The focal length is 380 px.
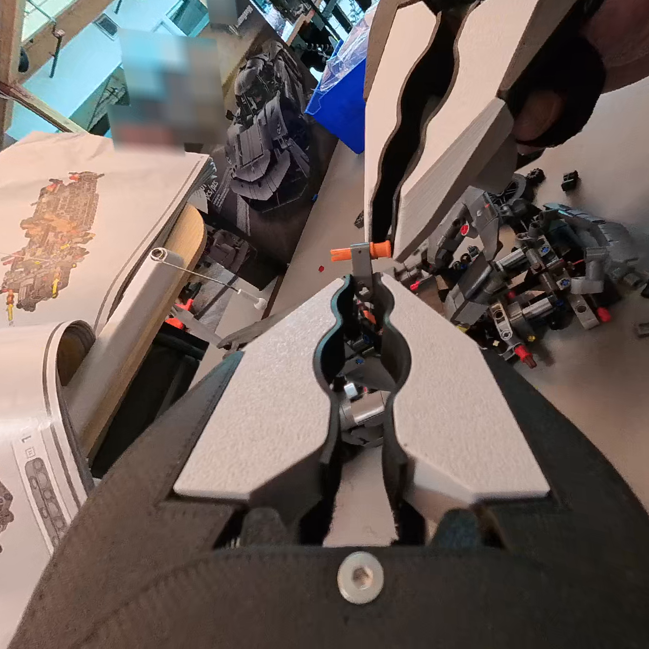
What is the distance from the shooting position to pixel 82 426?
276 millimetres

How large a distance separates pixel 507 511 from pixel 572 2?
141 millimetres

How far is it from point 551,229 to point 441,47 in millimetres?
161

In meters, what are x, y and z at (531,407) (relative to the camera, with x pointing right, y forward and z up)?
(0.044, 0.075, -0.017)

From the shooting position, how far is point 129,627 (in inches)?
1.90

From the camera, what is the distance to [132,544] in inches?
2.38

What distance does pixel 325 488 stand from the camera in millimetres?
78

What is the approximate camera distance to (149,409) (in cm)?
128.6

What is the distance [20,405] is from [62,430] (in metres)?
0.03

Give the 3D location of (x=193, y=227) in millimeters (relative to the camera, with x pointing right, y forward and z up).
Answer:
(-116, 356, 89)

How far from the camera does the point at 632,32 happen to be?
13.6cm

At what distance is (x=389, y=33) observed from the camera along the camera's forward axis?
154mm

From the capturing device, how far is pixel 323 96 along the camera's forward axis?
0.52m

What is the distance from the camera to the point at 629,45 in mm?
141

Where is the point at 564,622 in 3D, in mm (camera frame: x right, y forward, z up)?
(29, 43, -36)

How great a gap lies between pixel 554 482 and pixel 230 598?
53 mm

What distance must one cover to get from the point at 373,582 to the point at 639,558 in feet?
0.13

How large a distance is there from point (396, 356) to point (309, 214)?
0.57m
